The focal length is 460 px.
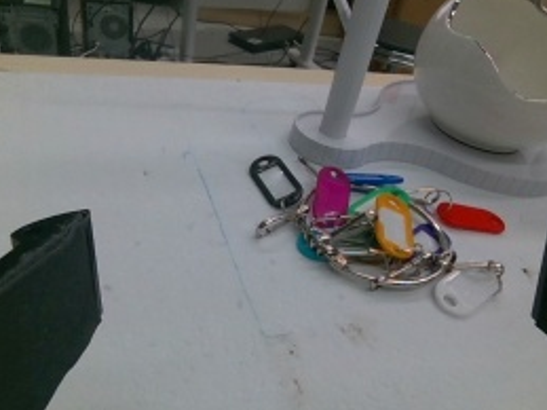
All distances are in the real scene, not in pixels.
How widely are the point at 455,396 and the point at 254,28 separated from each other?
8.103 feet

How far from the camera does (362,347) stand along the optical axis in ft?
0.680

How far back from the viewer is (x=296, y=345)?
0.660 ft

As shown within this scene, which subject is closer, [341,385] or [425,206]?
[341,385]

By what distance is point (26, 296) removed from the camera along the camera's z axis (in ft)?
0.206

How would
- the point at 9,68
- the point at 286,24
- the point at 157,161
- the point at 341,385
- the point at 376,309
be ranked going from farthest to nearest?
the point at 286,24, the point at 9,68, the point at 157,161, the point at 376,309, the point at 341,385

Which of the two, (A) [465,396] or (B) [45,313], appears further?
(A) [465,396]

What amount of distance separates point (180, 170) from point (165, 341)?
12.3cm

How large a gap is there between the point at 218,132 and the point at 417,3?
85.77 inches

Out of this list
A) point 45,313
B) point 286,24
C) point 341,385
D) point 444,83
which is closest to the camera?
point 45,313

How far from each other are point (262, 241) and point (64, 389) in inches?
4.67

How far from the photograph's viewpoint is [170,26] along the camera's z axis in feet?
7.413

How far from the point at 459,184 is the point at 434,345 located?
158mm

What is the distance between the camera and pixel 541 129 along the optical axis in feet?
1.043

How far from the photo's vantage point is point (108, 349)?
0.600 feet

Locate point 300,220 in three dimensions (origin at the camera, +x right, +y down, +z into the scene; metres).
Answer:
(0.015, 0.009, 0.260)

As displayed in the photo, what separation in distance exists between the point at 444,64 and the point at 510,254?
13.9cm

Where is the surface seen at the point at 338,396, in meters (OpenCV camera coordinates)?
(0.027, 0.078, 0.186)

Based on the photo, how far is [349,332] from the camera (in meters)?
0.212

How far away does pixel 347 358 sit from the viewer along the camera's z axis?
0.659ft

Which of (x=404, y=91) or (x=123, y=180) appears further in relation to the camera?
(x=404, y=91)

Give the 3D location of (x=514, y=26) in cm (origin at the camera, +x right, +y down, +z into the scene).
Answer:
(19.6, -14.5, 37.2)

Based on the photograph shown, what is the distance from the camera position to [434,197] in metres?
0.313
